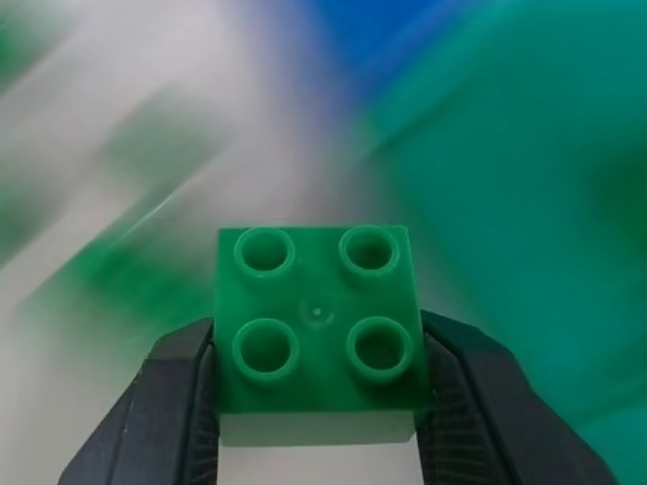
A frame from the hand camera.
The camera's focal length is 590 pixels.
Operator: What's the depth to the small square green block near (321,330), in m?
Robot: about 0.087 meters
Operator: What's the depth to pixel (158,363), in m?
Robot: about 0.077 meters
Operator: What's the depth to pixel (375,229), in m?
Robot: about 0.095 meters
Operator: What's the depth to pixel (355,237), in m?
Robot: about 0.094 meters
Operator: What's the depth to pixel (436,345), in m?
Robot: about 0.083 meters
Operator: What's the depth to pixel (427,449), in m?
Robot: about 0.086 meters
